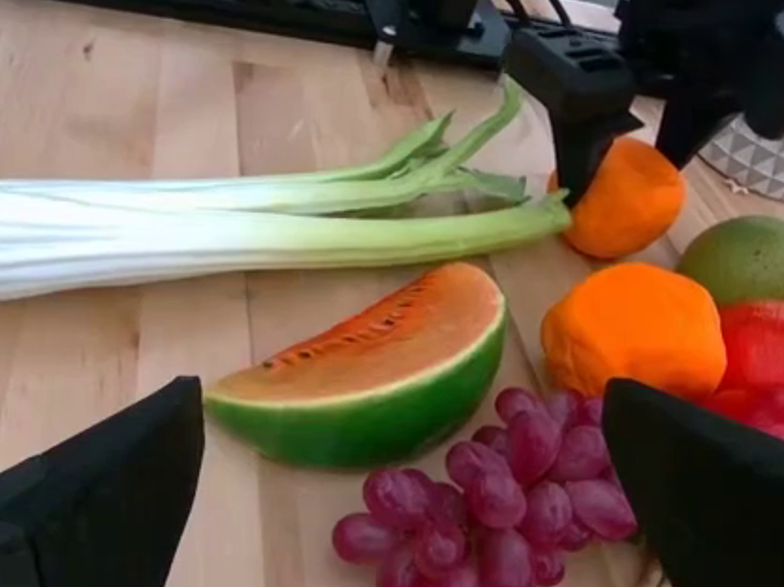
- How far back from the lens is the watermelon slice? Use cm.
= 22
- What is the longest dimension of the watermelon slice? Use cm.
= 11
